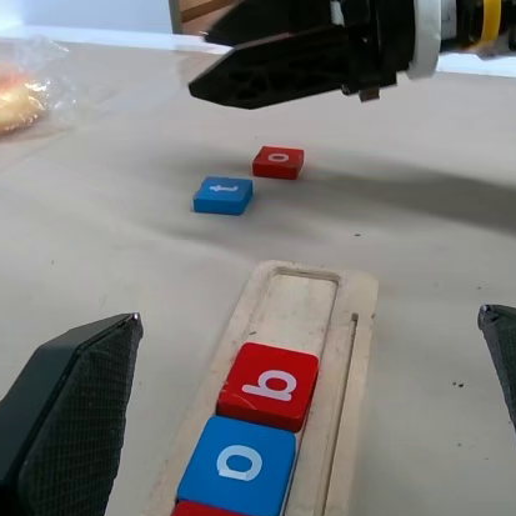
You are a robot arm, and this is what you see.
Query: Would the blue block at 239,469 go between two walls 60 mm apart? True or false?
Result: True
